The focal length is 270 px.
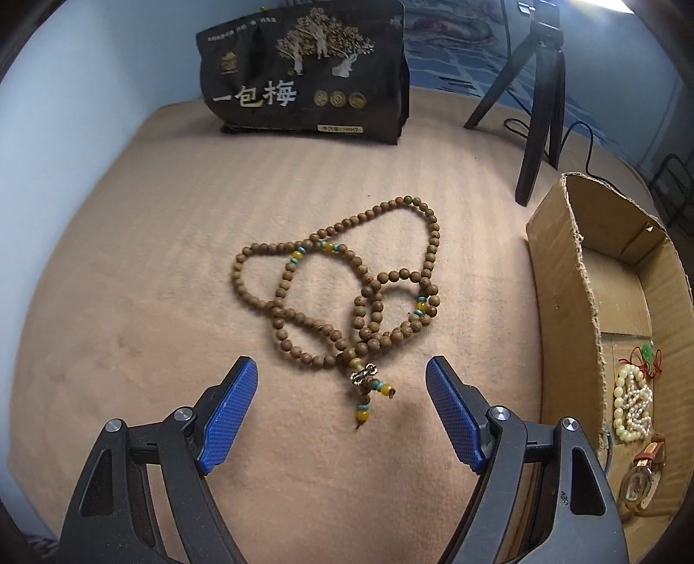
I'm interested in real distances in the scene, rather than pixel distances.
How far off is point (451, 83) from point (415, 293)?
465 millimetres

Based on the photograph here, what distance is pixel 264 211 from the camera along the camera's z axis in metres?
0.20

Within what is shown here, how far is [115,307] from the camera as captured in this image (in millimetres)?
169

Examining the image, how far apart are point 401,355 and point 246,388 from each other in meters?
0.08

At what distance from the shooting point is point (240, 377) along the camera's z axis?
96 mm

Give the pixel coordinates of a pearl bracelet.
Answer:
(631, 402)

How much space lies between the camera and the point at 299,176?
0.22 meters

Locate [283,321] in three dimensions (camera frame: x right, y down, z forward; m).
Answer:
(-0.035, 0.019, 0.154)

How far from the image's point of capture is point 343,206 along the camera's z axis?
194 mm

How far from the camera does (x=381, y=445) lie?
117 mm

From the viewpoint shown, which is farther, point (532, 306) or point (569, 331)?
point (532, 306)

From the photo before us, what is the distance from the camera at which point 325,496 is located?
0.11 metres

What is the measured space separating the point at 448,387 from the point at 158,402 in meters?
0.17

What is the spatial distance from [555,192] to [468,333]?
0.11 metres

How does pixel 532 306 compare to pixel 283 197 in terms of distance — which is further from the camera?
pixel 283 197

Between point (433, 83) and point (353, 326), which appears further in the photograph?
point (433, 83)

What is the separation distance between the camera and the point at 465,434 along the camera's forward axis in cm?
6.9

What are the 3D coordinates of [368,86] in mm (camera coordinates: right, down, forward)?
(23, -179, 187)
